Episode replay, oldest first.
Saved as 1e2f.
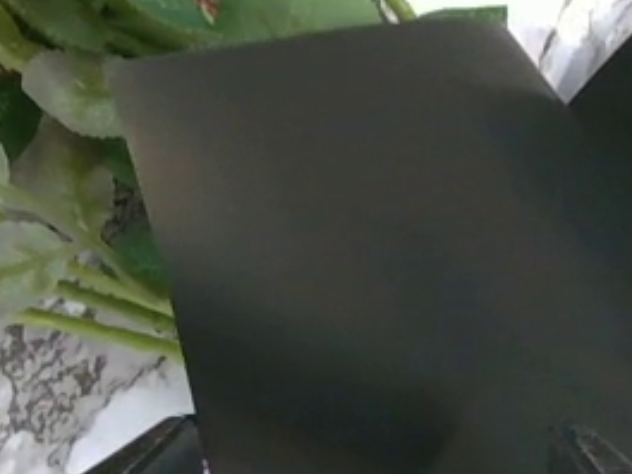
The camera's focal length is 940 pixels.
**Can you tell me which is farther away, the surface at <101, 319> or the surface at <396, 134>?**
surface at <101, 319>

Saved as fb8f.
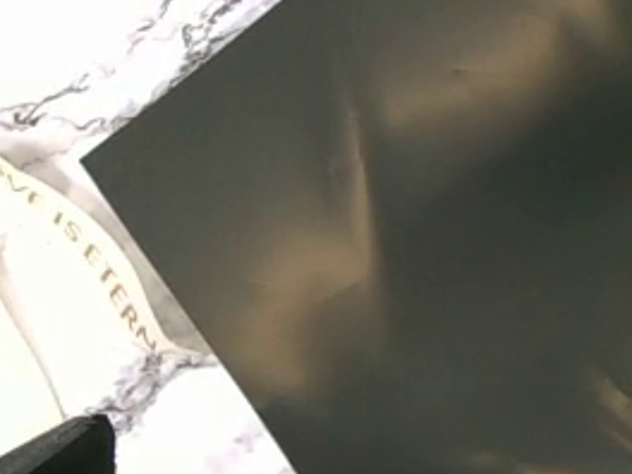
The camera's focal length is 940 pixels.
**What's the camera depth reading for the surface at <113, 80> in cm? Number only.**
32.7

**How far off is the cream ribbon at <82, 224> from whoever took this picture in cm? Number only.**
34.3

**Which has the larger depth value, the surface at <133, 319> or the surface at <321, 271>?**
surface at <133, 319>

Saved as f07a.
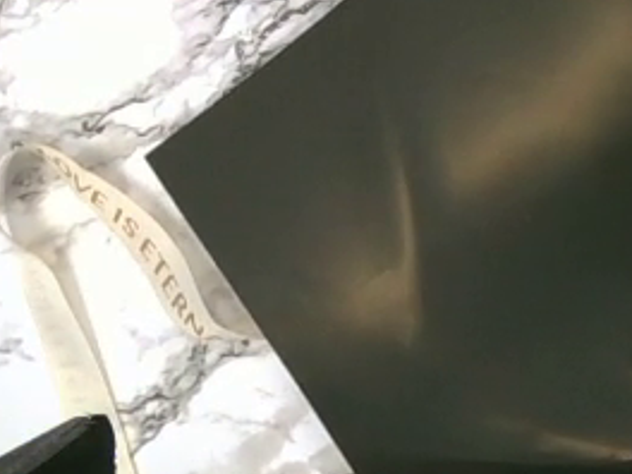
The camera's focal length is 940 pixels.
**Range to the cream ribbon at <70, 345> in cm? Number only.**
39.7

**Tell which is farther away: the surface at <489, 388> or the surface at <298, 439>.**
surface at <298, 439>

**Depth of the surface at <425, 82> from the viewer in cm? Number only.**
31.5

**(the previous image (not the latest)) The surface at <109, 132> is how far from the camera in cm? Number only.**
33.2

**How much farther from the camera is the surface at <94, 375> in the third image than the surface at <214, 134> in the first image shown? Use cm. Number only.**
25.2

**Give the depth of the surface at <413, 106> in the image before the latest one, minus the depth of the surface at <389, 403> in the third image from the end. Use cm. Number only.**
11.7

